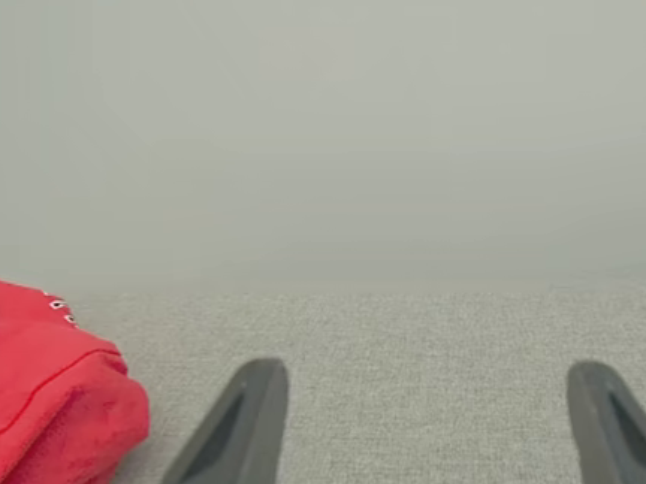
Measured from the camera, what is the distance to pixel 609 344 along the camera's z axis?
0.335m

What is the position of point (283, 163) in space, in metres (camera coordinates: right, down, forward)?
(-0.036, -0.075, 0.746)

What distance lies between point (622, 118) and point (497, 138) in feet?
0.375

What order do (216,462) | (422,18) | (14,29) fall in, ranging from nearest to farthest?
(216,462) < (422,18) < (14,29)

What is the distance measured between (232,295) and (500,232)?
35.7 cm

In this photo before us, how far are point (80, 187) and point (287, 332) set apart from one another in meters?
0.490

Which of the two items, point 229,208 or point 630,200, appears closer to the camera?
point 630,200

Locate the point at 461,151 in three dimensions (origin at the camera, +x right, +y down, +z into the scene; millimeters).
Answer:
(131, -85, 694)

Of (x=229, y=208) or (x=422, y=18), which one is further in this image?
(x=229, y=208)

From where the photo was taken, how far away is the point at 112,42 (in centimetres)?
73.9

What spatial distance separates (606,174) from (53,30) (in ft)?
1.736

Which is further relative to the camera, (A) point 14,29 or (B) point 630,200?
(A) point 14,29

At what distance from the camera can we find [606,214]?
2.233 feet

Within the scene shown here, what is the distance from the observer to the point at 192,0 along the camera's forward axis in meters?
0.705

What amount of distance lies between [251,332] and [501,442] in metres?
0.163

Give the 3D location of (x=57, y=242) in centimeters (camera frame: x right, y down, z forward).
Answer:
(-28.0, 0.4, 84.9)

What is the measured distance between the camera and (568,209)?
0.689 meters

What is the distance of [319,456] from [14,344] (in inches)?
4.91

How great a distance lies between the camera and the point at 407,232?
741 millimetres

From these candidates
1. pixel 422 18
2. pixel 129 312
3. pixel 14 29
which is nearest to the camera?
pixel 129 312

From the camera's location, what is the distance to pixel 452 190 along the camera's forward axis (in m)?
0.712

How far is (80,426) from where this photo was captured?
266 millimetres

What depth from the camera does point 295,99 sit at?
0.716 m
